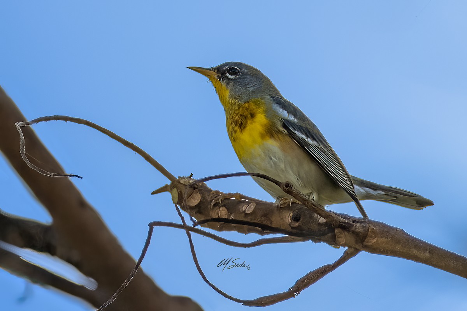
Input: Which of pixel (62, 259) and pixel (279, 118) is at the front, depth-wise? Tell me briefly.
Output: Between pixel (279, 118) and pixel (62, 259), the nearer to the camera turns out to be pixel (62, 259).
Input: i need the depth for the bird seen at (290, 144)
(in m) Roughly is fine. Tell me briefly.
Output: Measured from the camera, the bird seen at (290, 144) is 0.27 m away.
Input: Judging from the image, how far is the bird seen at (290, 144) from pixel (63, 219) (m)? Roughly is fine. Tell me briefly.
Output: The bird seen at (290, 144) and pixel (63, 219) are 0.10 m apart.
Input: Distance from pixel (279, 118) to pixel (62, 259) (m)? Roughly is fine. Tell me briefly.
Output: From pixel (62, 259) to pixel (279, 118) it is 0.11 m.
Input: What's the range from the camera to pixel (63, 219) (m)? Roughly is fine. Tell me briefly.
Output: From where the picture was taken, pixel (63, 219) is about 0.22 m away.
